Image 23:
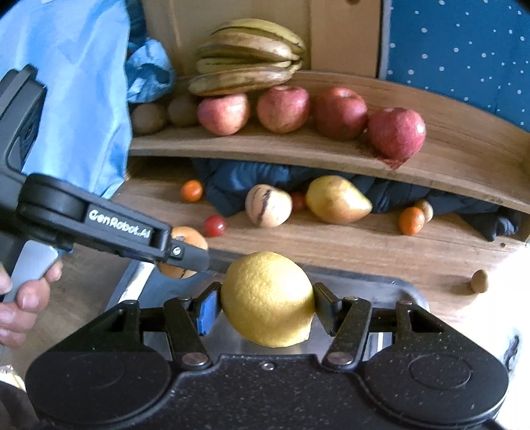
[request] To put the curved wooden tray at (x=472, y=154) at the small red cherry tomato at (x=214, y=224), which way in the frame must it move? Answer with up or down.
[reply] down
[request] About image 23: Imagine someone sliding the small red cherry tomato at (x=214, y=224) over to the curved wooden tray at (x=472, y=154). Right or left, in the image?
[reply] right
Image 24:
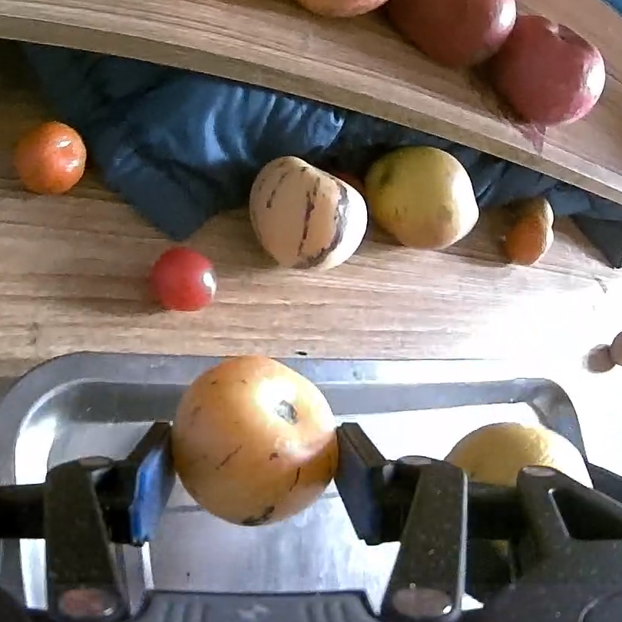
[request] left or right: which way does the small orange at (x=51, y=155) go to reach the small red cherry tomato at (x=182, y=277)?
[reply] right
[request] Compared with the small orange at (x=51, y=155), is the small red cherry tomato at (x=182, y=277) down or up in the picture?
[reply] down
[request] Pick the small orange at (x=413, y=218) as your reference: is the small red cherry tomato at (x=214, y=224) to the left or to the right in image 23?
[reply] left
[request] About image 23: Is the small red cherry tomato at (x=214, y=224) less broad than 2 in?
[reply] yes
